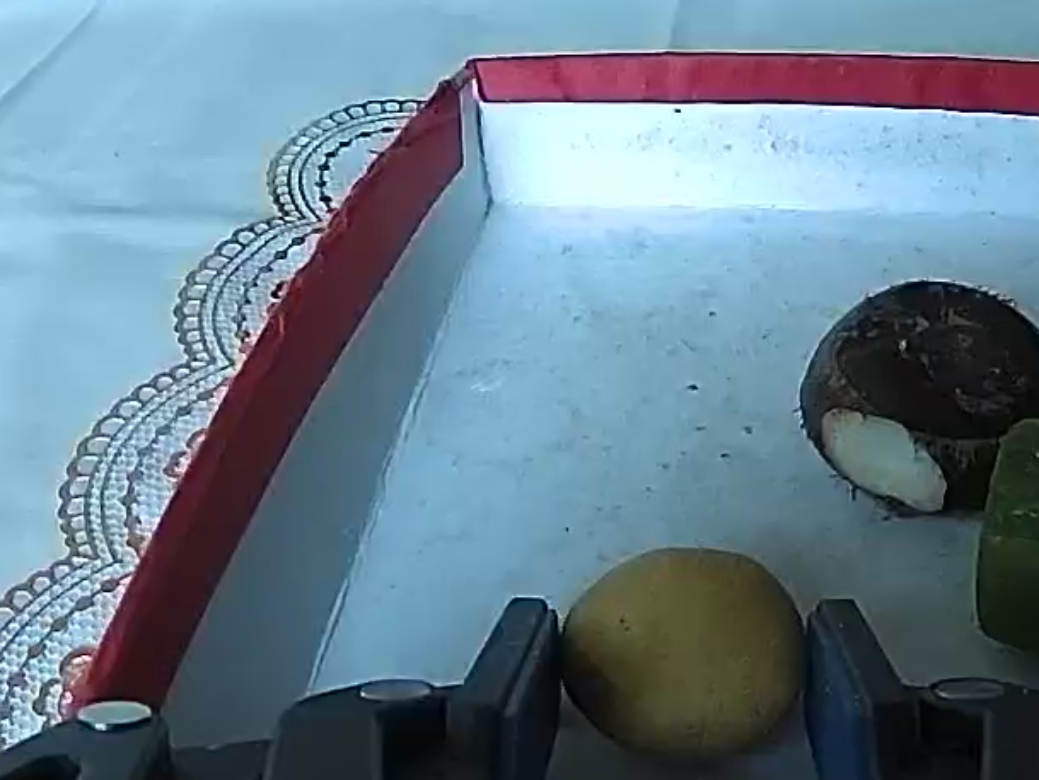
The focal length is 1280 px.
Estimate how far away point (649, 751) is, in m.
0.15
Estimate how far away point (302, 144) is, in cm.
31.2
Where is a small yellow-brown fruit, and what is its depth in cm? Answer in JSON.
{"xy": [681, 649], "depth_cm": 14.4}
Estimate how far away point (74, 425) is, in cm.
22.5
